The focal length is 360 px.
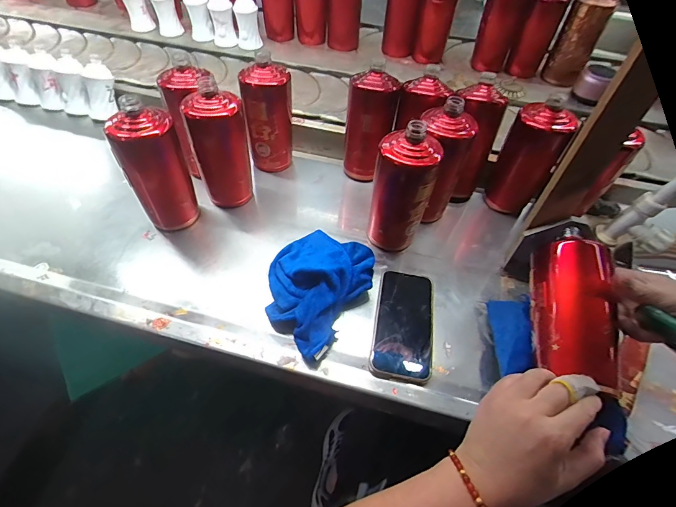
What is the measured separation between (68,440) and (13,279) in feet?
2.501

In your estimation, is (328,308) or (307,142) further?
(307,142)

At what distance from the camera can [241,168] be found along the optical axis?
0.583 meters

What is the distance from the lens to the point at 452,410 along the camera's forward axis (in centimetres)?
41.2

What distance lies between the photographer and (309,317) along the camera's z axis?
18.08 inches

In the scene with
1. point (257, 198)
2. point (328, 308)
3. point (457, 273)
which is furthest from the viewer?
point (257, 198)

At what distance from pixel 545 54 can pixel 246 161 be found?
61.3cm

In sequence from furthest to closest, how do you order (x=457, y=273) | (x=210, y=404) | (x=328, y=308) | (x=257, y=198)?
1. (x=210, y=404)
2. (x=257, y=198)
3. (x=457, y=273)
4. (x=328, y=308)

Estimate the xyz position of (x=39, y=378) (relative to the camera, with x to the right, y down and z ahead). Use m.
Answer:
(-0.890, 0.373, 1.074)

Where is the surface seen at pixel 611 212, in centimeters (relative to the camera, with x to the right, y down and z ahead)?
(44.5, -6.6, 58.6)

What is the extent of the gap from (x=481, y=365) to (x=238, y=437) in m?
0.862

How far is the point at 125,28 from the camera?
0.915 meters

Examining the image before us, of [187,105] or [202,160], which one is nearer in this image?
[187,105]

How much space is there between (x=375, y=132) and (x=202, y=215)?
12.78 inches

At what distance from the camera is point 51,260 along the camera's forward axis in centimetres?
52.8

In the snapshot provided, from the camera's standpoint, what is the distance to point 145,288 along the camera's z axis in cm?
51.1

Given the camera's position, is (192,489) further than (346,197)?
Yes

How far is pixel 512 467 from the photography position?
0.967ft

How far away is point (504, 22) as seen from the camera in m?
0.709

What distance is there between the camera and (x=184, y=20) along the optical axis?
2.976 feet

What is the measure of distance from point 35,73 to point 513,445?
40.23 inches

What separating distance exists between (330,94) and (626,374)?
0.719m

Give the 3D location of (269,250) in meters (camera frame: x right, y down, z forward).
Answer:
(-0.106, -0.004, 0.564)
